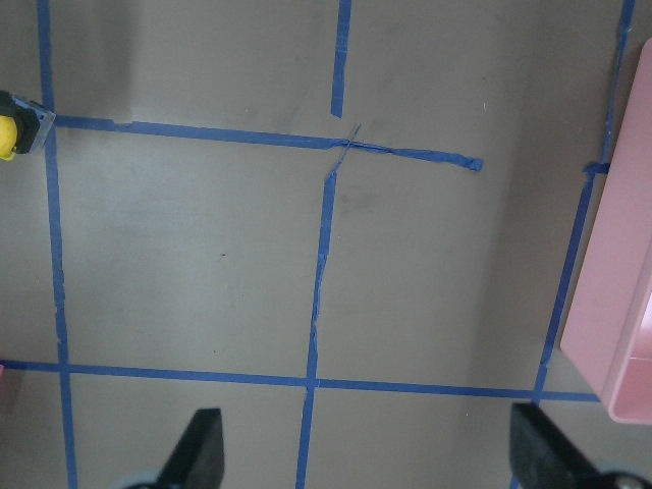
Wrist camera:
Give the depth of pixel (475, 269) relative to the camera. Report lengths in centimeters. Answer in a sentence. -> The distance between the lens and pixel (475, 269) is 44.9 centimeters.
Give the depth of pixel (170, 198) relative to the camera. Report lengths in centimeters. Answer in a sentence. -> The distance between the lens and pixel (170, 198) is 42.0 centimeters.
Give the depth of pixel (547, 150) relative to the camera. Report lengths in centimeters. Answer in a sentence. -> The distance between the lens and pixel (547, 150) is 42.0 centimeters.
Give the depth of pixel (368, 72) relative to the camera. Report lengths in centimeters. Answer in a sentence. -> The distance between the lens and pixel (368, 72) is 39.6 centimeters.
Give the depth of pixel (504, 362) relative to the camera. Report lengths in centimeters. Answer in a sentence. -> The distance between the lens and pixel (504, 362) is 47.8 centimeters.
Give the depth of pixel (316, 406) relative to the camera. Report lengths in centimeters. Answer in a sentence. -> The distance between the lens and pixel (316, 406) is 48.4 centimeters.
